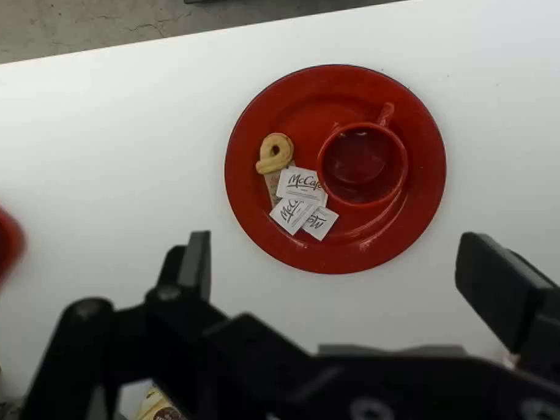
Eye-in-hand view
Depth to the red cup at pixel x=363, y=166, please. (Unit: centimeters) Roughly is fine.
Approx. 54 centimeters.
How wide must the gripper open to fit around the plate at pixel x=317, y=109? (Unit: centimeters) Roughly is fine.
Approx. 27 centimeters.
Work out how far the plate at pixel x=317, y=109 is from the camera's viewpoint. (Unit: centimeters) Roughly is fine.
Approx. 54 centimeters.
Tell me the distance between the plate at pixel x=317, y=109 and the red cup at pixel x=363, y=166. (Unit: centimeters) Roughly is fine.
Approx. 9 centimeters.
